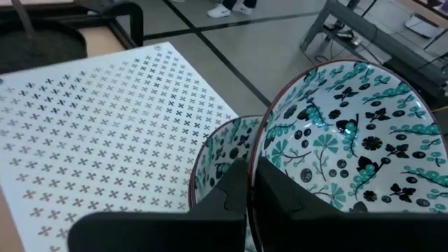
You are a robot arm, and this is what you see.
Q1. Judging from the image, how far is the surface at (x=29, y=213) from the patterned mini bowl at (x=350, y=141)? No need to be exact. Spell it out.
A1. Twenty-four centimetres

Q2. Judging from the image, how far is the surface at (x=146, y=19) from the surface at (x=319, y=143)? No need to be exact. Spell it out.
A2. Two hundred twenty-one centimetres

Q3. Judging from the image, how far is the surface at (x=292, y=126) from the surface at (x=265, y=83)? No need to be exact. Spell it out.
A3. One hundred eighty centimetres

Q4. Judging from the image, how far is the surface at (x=421, y=61) from the surface at (x=337, y=215)? No need to be exact. Spell it out.
A4. Two hundred twenty-three centimetres

Q5. what depth is the patterned mini bowl at (x=350, y=141) at
No need to be exact. Spell it out.
A5. Seventeen centimetres

Q6. From where this photo was taken, how far away is the surface at (x=421, y=61)? No need to be exact. Spell it out.
A6. One hundred sixty-six centimetres

Q7. How far is the surface at (x=265, y=83) from where the picture was taken? No need to be exact. Spell it out.
A7. One hundred eighty-nine centimetres

Q8. Please tell me whether the surface at (x=292, y=126) or the surface at (x=146, y=19) is farther from the camera.
A8. The surface at (x=146, y=19)

